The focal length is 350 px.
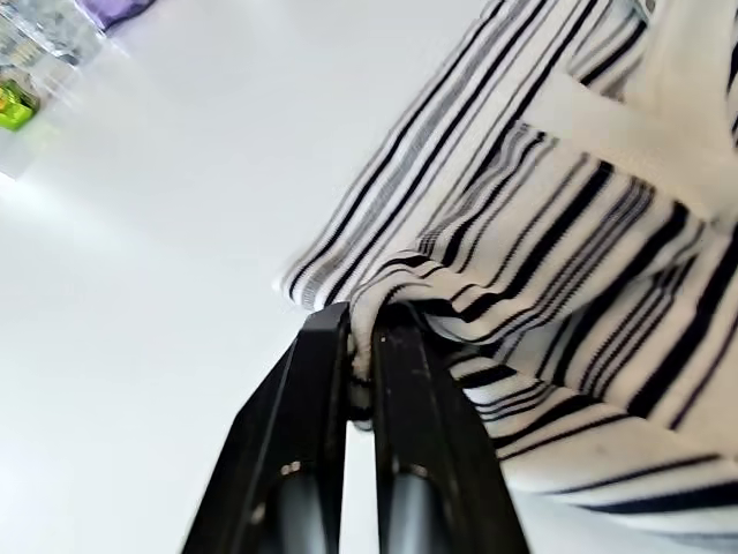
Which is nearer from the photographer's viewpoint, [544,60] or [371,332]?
[371,332]

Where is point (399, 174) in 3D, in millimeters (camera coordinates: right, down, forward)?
(12, -53, 152)

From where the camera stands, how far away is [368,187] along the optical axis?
0.507ft

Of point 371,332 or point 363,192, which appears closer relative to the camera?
point 371,332

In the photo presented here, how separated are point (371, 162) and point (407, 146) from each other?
1.8 cm

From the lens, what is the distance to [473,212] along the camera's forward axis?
0.128m

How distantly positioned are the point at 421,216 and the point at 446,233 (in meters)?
0.015

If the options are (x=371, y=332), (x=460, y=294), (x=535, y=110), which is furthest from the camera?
(x=535, y=110)

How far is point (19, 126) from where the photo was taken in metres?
0.436

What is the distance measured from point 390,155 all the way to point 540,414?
12.2cm

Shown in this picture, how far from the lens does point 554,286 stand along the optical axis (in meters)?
0.102

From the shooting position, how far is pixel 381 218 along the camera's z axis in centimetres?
14.5

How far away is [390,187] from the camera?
150 millimetres

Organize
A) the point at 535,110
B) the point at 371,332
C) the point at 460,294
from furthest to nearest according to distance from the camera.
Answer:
the point at 535,110 → the point at 460,294 → the point at 371,332

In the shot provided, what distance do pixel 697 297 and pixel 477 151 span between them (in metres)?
0.087

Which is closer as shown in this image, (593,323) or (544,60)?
(593,323)

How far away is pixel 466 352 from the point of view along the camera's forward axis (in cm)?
9.8

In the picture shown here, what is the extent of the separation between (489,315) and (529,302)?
13 millimetres

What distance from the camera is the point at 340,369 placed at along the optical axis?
2.61 inches

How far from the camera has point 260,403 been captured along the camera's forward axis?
61 mm

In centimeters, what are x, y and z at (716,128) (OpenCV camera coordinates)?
(10.8, -5.2, 10.7)

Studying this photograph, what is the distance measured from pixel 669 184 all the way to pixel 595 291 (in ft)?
0.138

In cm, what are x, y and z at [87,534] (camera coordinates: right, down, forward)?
(-11.3, 9.5, 13.7)
